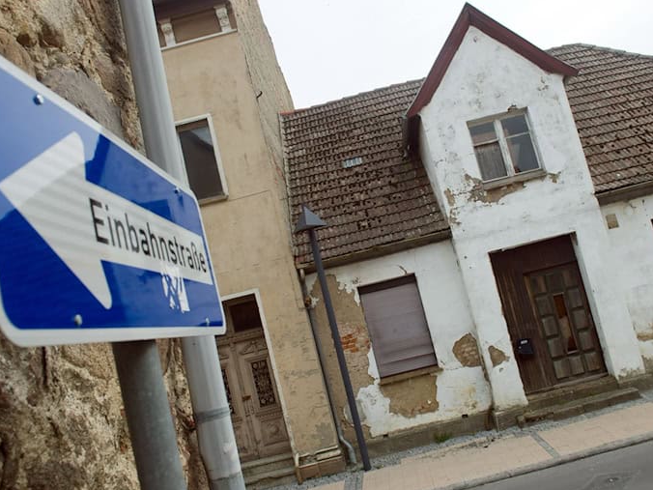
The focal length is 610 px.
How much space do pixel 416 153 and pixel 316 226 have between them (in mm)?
3769

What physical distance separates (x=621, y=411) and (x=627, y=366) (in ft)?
3.88

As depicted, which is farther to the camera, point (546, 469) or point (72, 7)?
point (546, 469)

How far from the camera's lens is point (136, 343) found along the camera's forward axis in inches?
45.4

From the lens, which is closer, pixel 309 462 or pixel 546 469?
pixel 546 469

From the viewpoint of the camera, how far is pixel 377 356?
1168cm

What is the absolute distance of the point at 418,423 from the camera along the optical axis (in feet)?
37.5

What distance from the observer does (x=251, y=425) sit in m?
11.8

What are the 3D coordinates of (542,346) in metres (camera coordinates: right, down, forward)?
(4.17, 1.96, 11.64)

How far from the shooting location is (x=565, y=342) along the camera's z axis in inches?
460

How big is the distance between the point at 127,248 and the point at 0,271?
0.36m

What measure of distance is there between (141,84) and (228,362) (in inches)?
418

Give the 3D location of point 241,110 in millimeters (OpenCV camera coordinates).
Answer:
(-1668, -2660, 12322)

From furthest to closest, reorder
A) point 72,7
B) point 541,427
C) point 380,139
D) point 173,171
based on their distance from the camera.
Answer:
point 380,139 > point 541,427 > point 72,7 > point 173,171

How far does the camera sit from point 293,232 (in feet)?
40.3

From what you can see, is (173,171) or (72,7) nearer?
(173,171)

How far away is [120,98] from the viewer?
2.21 metres

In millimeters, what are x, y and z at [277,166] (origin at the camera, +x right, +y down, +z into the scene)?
(-1007, -1624, 12870)

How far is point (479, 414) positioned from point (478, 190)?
4234mm

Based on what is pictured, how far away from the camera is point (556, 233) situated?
1151cm

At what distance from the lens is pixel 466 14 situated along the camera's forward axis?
12.1 metres

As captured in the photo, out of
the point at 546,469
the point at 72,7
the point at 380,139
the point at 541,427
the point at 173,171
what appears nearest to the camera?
the point at 173,171

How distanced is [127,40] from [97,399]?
3.34ft
